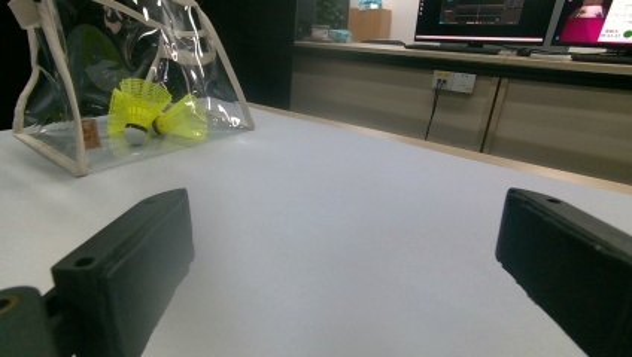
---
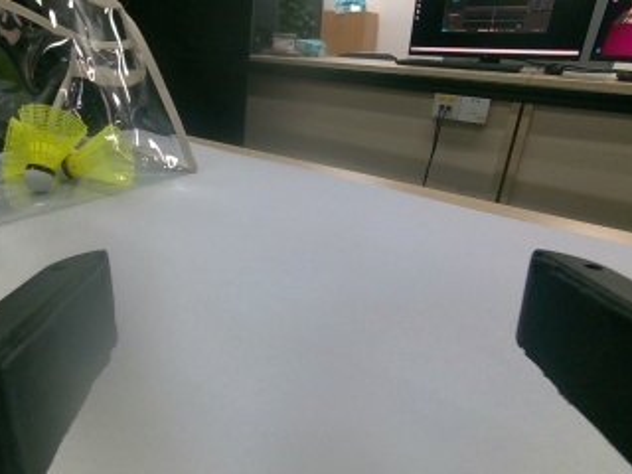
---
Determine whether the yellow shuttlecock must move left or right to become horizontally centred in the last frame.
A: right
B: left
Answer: A
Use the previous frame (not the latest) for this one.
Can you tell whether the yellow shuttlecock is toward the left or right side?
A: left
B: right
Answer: A
